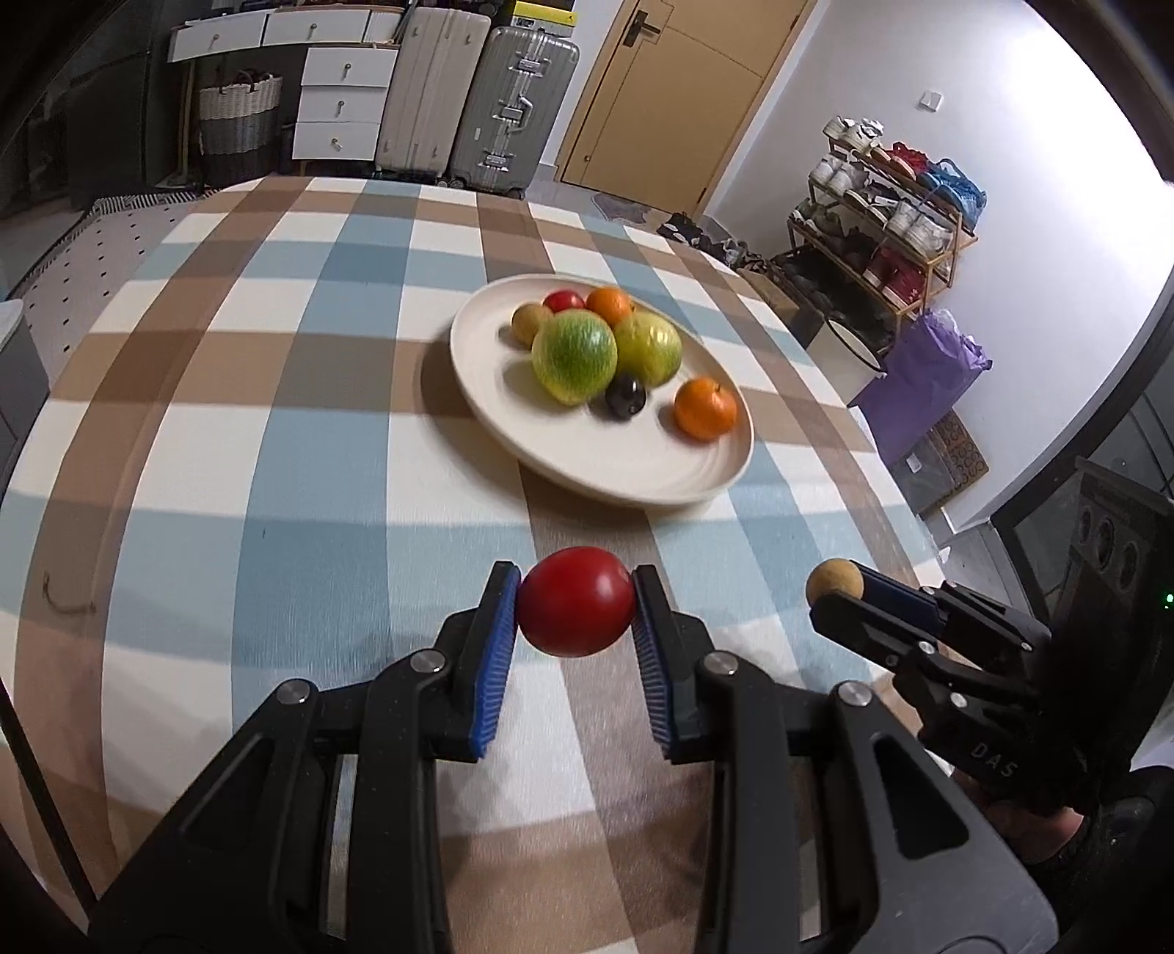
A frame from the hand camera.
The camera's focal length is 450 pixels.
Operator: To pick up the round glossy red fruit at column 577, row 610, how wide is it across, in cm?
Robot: My estimate is 3.1 centimetres.
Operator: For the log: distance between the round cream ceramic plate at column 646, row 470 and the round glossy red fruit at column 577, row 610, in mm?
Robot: Approximately 157 millimetres.
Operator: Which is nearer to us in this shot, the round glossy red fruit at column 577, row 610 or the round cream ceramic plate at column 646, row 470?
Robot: That would be the round glossy red fruit.
